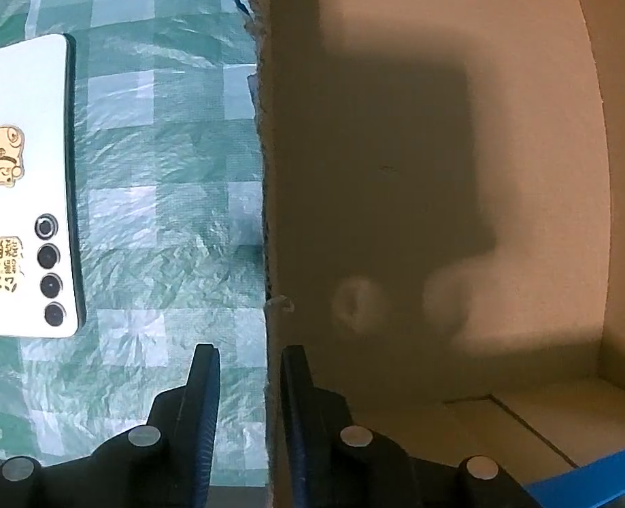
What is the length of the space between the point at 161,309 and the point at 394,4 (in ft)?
0.644

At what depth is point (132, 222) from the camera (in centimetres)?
18.2

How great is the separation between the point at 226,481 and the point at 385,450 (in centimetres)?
16.1

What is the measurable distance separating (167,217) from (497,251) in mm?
168

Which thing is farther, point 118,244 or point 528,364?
point 528,364

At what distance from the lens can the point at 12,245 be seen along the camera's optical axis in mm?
170

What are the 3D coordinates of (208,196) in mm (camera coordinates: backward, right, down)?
(-186, -47, -27)

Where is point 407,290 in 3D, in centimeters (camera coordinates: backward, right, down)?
(-20.1, 4.7, 1.8)

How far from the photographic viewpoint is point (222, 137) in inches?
7.28

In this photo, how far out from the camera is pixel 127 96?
0.579 ft

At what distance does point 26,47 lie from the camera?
161mm

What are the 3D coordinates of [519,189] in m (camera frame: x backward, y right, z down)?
(-0.206, 0.114, -0.034)

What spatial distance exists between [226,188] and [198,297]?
0.053 m

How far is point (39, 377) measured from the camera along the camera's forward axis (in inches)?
7.11

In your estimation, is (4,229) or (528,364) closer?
(4,229)

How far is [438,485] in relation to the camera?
0.071 meters

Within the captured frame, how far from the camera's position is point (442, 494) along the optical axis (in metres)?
0.069

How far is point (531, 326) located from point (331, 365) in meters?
0.119

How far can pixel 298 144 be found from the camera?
0.188 meters

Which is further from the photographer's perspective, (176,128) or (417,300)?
(417,300)
